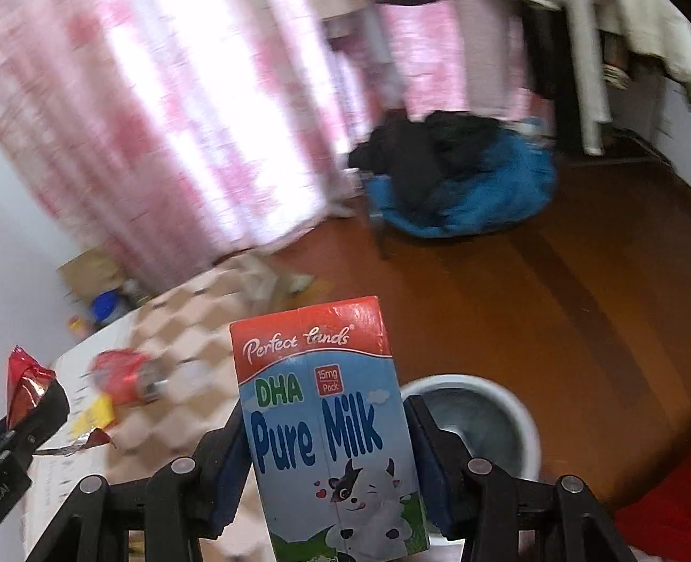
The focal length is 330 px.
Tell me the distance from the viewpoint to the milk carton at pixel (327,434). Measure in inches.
3.3 inches
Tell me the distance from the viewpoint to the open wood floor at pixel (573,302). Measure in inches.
28.5 inches
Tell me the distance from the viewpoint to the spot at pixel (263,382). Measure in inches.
3.5 inches
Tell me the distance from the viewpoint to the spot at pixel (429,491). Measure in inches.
2.9 inches
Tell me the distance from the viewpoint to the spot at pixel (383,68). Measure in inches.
29.7 inches
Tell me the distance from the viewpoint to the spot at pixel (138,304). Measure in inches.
38.1 inches
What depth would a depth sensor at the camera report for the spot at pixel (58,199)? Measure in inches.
31.3 inches
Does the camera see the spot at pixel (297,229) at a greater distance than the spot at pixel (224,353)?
yes
